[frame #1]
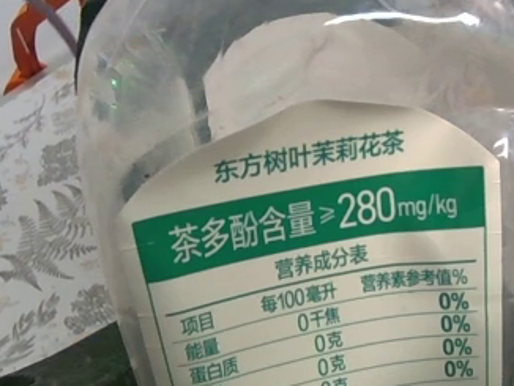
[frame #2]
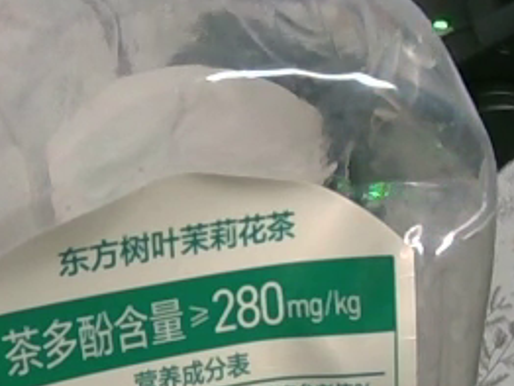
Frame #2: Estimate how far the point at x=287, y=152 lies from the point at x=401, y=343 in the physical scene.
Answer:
about 2.1 centimetres
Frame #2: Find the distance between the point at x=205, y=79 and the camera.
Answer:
about 6.9 centimetres
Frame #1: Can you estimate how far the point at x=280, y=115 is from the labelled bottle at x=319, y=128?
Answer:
about 0.4 centimetres
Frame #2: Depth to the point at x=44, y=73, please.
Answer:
about 7.0 centimetres
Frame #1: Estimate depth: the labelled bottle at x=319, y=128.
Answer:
about 6.6 centimetres
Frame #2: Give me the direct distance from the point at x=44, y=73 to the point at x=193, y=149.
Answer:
about 1.5 centimetres
